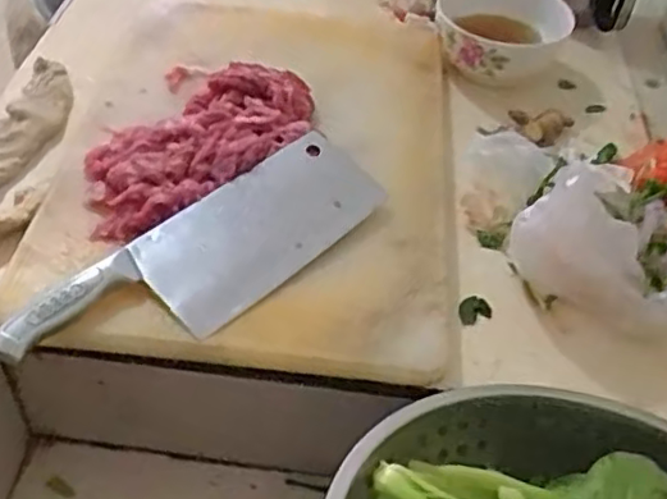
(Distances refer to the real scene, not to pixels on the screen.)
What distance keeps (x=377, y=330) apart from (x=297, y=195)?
123mm

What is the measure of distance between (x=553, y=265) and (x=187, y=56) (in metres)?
0.401

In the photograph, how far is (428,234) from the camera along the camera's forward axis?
0.567m

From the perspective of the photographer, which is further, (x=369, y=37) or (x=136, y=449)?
(x=369, y=37)

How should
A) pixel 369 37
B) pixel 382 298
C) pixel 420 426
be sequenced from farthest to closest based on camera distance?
pixel 369 37 > pixel 382 298 > pixel 420 426

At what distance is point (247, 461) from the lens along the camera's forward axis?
59.5 cm

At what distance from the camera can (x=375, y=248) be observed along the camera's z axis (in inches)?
21.95

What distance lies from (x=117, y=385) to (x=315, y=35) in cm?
40.5

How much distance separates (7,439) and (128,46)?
0.384 m

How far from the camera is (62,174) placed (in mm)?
599

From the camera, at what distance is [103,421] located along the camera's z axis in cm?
59.4

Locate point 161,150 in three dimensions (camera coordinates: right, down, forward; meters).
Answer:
(-0.131, -0.076, 0.578)

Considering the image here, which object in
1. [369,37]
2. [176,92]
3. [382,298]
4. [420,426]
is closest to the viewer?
[420,426]

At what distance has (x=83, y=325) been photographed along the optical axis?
49.5 cm

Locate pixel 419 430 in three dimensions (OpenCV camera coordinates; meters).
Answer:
(0.053, 0.112, 0.472)

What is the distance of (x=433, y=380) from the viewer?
0.501 m

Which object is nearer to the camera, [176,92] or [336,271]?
[336,271]

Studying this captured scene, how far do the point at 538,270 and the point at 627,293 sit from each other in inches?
2.67

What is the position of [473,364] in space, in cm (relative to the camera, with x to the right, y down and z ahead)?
(9.5, 7.8, 52.0)

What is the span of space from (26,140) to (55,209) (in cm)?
10.6

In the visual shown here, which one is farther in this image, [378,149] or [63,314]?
[378,149]

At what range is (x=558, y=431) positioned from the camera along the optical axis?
19.89 inches

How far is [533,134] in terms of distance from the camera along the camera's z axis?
697mm
